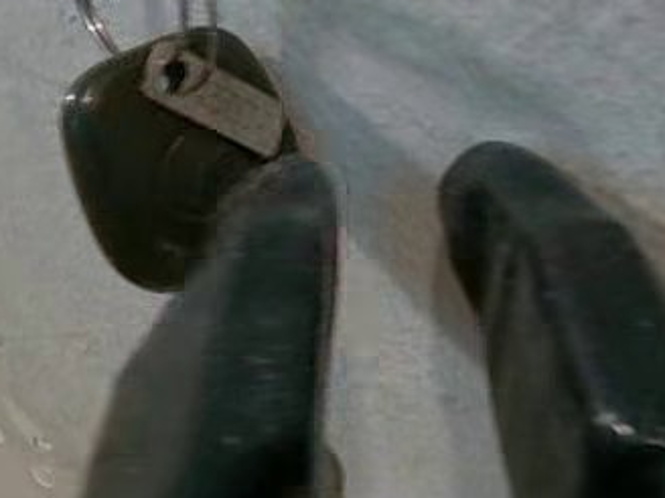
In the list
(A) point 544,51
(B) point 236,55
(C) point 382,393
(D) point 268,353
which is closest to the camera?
(D) point 268,353

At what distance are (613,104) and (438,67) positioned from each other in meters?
0.023

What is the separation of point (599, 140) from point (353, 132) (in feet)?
0.119

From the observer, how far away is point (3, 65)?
16.3 centimetres

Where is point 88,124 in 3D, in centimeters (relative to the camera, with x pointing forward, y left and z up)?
(10.9, 3.3, 1.7)

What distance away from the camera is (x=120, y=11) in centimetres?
13.1

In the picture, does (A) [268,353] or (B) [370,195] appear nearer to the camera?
(A) [268,353]

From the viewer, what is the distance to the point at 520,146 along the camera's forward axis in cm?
10.0

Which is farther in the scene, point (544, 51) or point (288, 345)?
point (544, 51)

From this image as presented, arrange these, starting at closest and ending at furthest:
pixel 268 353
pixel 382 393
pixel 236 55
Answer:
pixel 268 353, pixel 236 55, pixel 382 393

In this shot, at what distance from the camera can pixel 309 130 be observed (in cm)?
12.1

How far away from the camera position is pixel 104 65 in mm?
110

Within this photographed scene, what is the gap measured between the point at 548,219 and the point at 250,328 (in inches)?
1.58

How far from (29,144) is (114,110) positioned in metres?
0.072

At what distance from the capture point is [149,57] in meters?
0.111

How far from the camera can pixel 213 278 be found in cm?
7.8

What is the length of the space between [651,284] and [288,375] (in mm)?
40

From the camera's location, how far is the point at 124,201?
0.115 metres

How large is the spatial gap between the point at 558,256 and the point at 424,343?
1.92 inches

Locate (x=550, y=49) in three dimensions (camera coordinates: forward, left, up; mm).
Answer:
(92, -25, 23)

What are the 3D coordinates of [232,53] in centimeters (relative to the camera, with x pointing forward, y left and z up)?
(11.4, 1.4, 2.8)

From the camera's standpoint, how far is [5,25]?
15.4 cm

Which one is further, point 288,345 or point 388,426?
point 388,426
